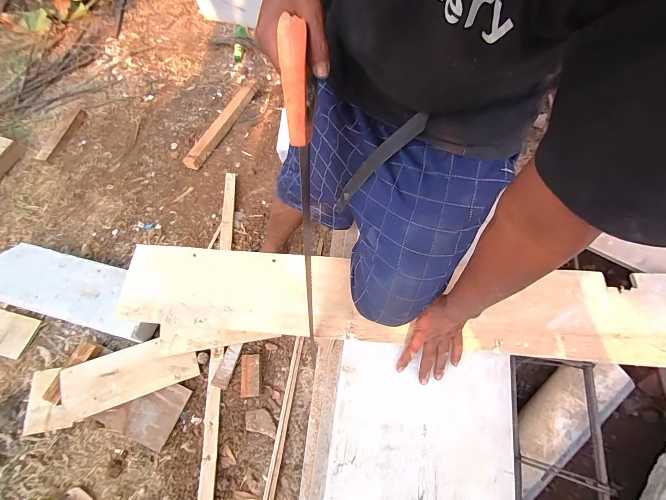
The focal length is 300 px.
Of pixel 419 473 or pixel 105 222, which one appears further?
pixel 105 222

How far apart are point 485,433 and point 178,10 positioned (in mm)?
2627

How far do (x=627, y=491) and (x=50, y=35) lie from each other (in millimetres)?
3117

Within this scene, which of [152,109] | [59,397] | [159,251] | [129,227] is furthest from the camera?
[152,109]

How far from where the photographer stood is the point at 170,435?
3.141 ft

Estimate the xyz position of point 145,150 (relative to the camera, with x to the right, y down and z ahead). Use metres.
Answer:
(-0.860, -0.456, 1.376)

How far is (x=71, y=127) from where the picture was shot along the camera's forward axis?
4.845ft

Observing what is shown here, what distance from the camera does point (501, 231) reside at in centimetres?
31.4

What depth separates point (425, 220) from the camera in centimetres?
41.6

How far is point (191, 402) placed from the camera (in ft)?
3.271

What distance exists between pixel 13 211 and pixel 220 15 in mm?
1548

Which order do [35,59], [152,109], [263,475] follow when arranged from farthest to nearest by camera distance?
1. [35,59]
2. [152,109]
3. [263,475]

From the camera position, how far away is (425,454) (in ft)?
1.674

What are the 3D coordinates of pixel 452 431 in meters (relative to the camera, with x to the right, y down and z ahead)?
(0.205, 0.313, 0.519)

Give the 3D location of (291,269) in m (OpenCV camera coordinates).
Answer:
(-0.084, 0.039, 0.609)

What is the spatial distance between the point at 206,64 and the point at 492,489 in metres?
2.108

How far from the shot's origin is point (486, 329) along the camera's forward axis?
0.556m

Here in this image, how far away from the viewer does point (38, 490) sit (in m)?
0.930

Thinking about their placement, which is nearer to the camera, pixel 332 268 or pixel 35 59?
pixel 332 268

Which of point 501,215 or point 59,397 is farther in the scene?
point 59,397

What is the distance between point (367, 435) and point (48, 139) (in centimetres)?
193.4

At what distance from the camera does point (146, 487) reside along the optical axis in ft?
3.016

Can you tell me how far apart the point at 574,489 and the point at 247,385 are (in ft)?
2.863
